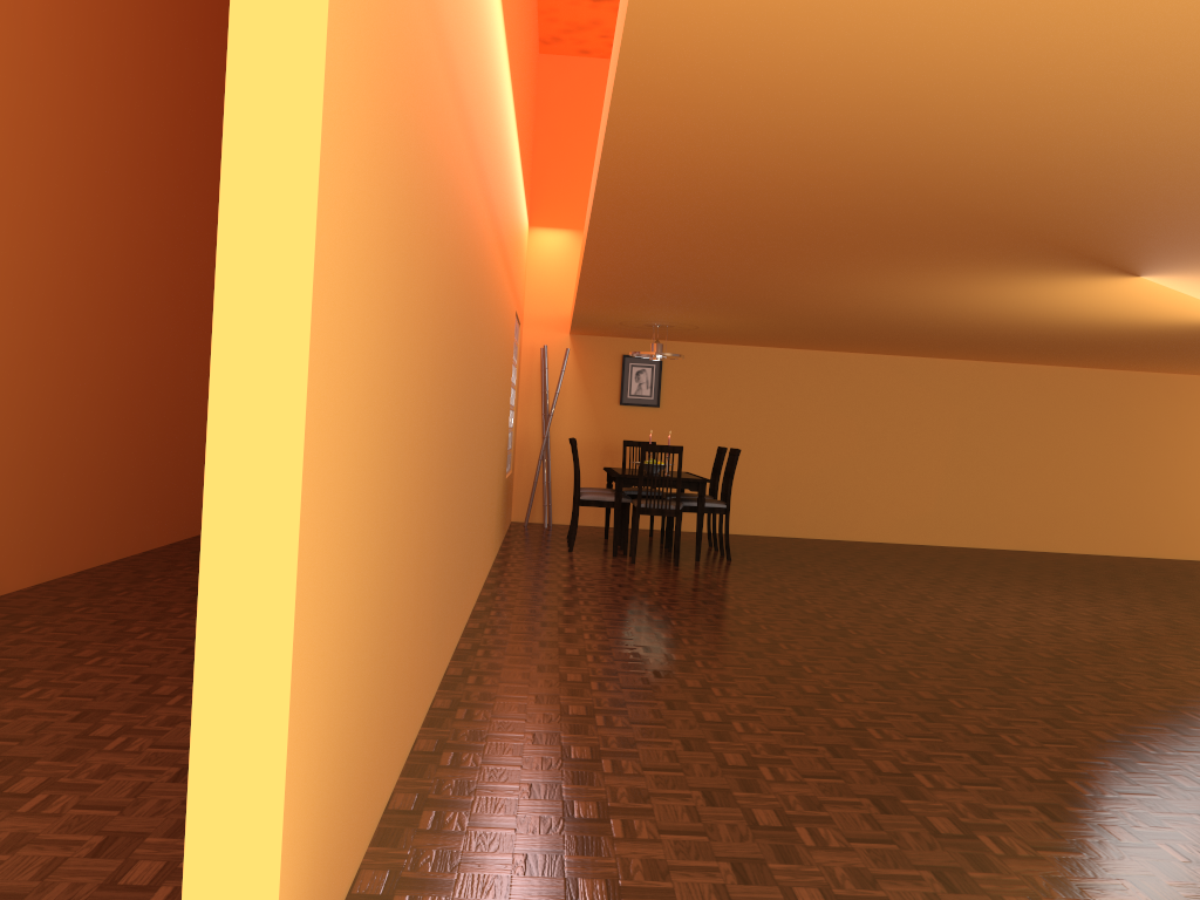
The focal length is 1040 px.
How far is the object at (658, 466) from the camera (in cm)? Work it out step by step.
Opposite edges: (629, 468), (673, 467)
Real size ≈ 32.8 cm
Apparent size = sqrt((673 - 629)^2 + (468 - 467)^2) = 44 px
Distance = focal length * real size / apparent size = 1040 * 32.8 / 44 = 775.3 cm
